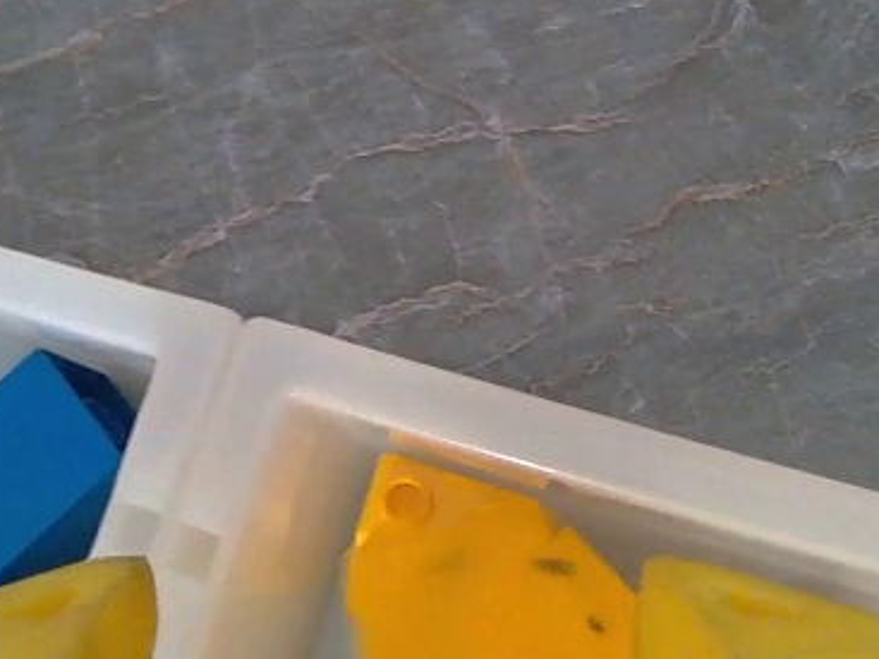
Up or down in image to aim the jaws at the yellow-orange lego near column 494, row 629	Down.
